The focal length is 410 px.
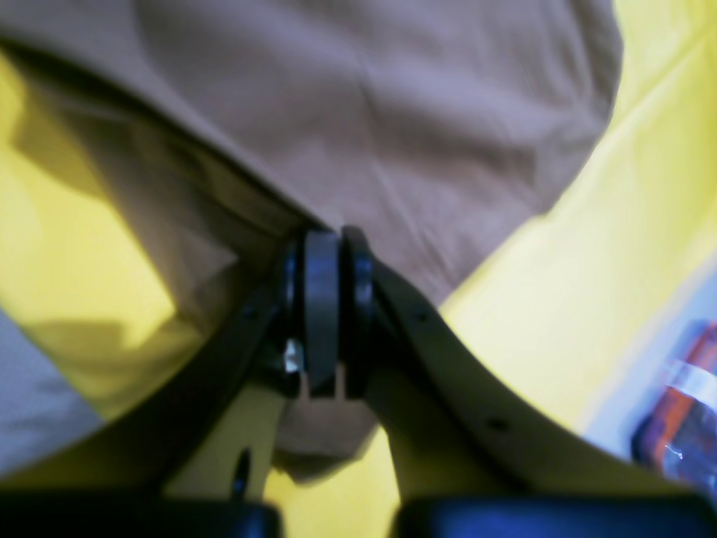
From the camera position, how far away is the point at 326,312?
0.089 meters

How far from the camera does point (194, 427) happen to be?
0.177 ft

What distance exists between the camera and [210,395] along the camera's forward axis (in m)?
0.060

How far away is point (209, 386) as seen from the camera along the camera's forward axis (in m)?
0.062

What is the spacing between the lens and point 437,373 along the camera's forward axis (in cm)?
6.7

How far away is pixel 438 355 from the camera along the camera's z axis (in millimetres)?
71

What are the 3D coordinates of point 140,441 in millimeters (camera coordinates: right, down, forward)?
(-28, 22, 51)

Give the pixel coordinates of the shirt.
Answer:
(374,113)

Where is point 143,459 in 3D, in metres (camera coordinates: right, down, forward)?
(-0.026, 0.023, 0.048)

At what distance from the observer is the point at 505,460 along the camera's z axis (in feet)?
0.168

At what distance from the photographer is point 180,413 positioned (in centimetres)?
5.7
